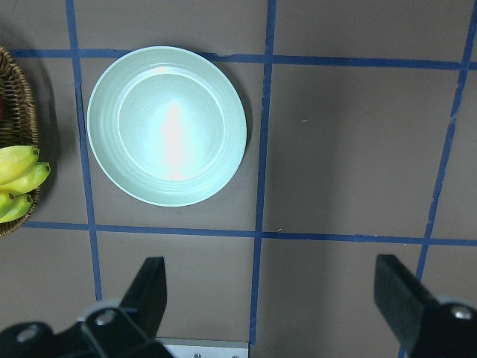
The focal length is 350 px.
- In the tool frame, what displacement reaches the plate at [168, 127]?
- left 11.6 centimeters, then up 4.2 centimeters, then forward 29.9 centimeters
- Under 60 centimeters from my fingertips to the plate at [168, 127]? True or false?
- true
